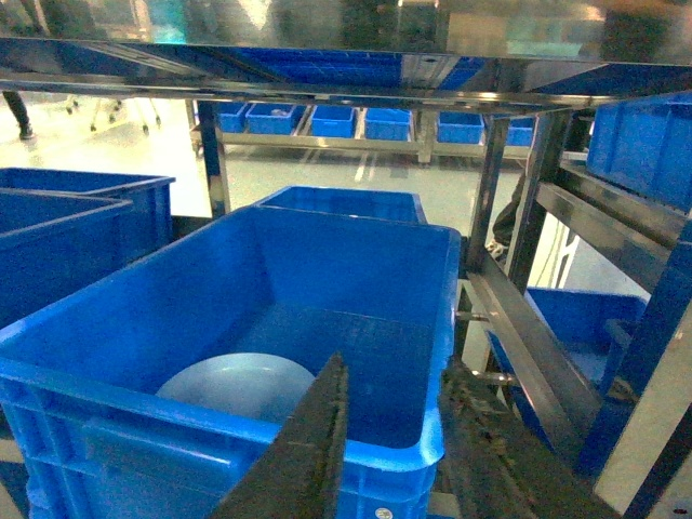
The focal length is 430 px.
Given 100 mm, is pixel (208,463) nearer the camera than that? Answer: No
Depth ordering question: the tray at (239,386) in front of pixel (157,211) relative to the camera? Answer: Yes
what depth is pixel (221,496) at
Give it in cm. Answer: 24.8 cm
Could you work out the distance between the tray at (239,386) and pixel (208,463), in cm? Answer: 28.0 cm
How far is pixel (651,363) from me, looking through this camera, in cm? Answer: 31.3 cm
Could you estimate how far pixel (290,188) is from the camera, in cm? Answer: 106.1 cm
